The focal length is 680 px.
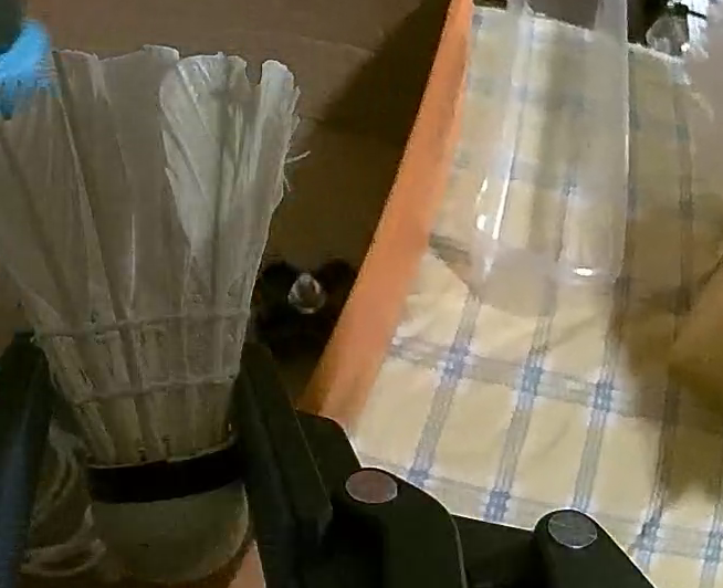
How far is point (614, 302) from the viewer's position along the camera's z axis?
0.26 meters

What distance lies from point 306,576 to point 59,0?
11.89 inches

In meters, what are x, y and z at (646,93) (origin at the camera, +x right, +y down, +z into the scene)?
(0.151, -0.091, 0.316)

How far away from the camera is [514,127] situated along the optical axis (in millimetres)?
302

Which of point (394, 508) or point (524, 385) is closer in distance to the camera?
point (394, 508)

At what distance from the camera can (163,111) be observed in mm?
85

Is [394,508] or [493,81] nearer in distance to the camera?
[394,508]

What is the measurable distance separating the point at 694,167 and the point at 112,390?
0.945 feet

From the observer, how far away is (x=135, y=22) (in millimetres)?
281

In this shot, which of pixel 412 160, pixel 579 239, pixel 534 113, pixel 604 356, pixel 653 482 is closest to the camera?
pixel 412 160

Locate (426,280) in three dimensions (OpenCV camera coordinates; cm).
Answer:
(2.5, -0.5, 26.1)

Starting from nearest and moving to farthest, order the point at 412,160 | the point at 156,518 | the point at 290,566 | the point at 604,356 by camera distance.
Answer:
the point at 290,566 < the point at 156,518 < the point at 412,160 < the point at 604,356

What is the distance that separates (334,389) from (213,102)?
76 mm

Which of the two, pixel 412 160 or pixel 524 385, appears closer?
pixel 412 160

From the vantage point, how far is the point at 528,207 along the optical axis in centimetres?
28.0

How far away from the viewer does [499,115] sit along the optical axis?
0.30m

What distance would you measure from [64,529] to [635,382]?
20.5 cm

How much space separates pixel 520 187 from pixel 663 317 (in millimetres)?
83

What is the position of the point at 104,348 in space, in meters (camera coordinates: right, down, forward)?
(-0.036, 0.008, 0.092)

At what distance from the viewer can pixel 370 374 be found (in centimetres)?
21.8

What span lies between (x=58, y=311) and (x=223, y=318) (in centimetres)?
2.4

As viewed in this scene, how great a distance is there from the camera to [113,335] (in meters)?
0.09

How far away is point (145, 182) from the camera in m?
0.09
